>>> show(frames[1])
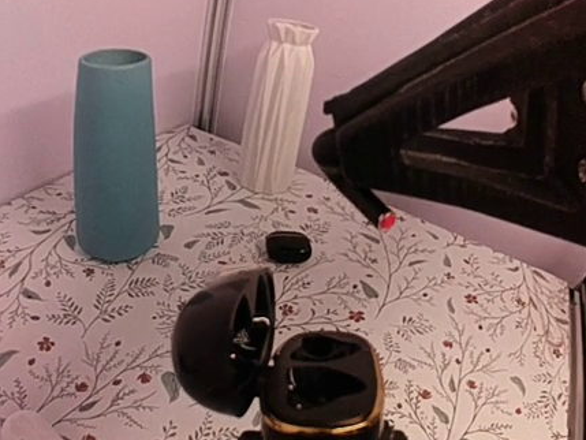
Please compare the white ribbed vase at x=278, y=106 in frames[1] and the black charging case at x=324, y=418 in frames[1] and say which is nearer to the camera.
black charging case
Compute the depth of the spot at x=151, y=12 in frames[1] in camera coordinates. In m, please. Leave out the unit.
0.634
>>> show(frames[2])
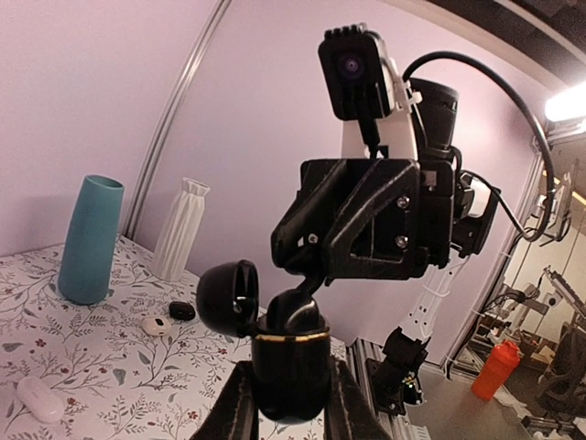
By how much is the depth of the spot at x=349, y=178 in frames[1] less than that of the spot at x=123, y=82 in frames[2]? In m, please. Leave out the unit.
0.478
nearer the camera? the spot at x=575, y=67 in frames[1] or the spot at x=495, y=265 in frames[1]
spot at x=575, y=67 in frames[1]
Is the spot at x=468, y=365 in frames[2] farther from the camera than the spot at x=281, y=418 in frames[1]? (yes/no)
Yes.
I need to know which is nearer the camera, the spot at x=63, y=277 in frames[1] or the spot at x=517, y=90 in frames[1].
spot at x=517, y=90 in frames[1]
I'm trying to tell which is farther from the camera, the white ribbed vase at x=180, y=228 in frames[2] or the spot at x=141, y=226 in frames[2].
spot at x=141, y=226 in frames[2]
